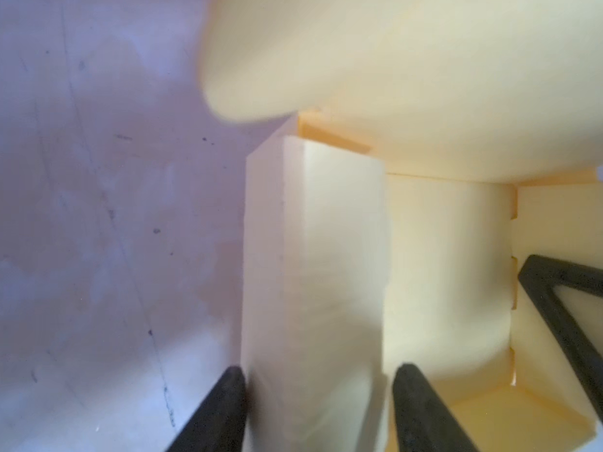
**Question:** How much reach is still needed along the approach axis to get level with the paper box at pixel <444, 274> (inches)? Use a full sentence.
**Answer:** The approach-axis offset between the TCP and the paper box at pixel <444, 274> is 2.2 in.

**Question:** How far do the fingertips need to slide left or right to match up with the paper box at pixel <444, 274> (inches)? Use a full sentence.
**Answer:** Compared with the fingertips, the paper box at pixel <444, 274> sits off to the side by 2.2 in to the right.

